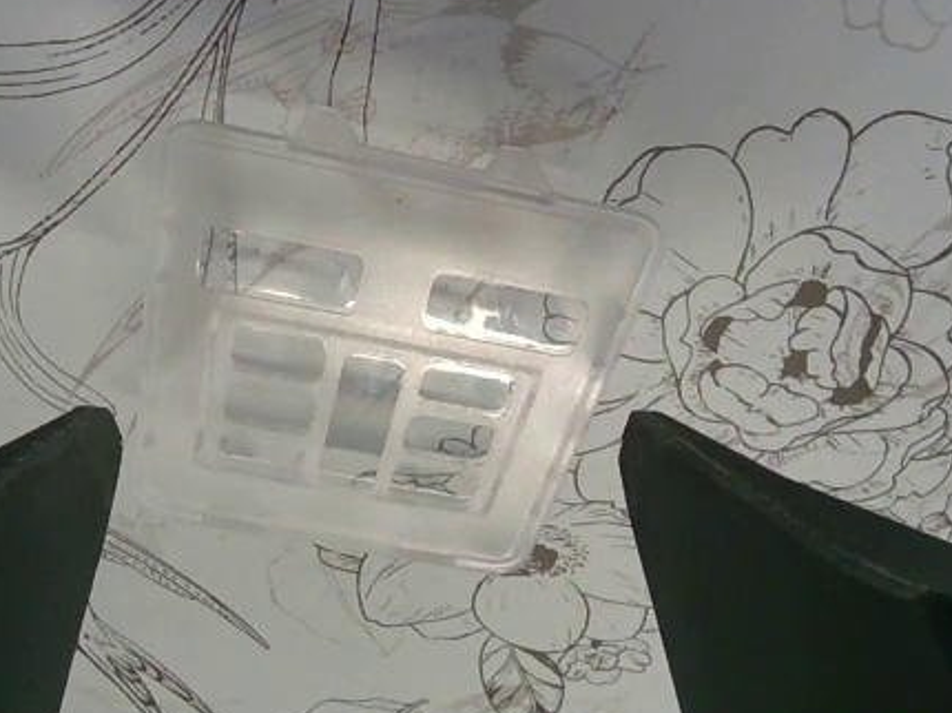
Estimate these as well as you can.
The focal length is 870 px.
Looking at the image, how far left or right of the fingertips is the flower-printed white table cover @ (x=771, y=21)? No need to be exact.
right 3 inches

Could you estimate how far the flower-printed white table cover @ (x=771, y=21) is from the camera? No need to be exact.
around 6 inches

